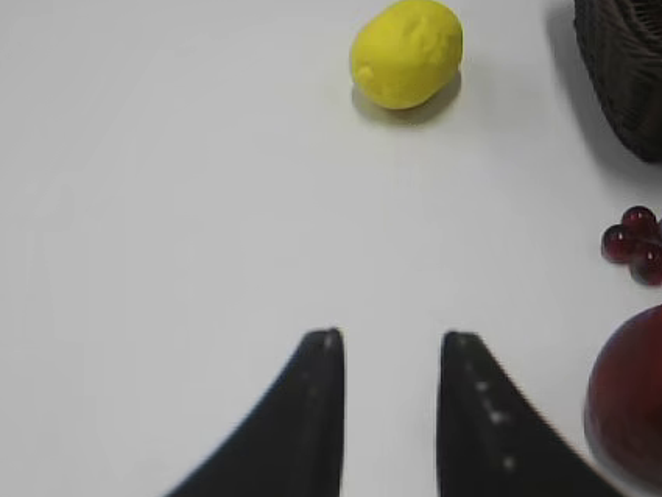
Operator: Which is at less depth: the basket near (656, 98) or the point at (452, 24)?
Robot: the basket near (656, 98)
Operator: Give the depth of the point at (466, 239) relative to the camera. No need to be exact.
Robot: 0.39 m
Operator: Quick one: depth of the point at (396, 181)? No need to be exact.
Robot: 0.42 m
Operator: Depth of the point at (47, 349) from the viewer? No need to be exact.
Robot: 0.37 m
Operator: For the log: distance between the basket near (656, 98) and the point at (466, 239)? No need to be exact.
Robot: 0.12 m
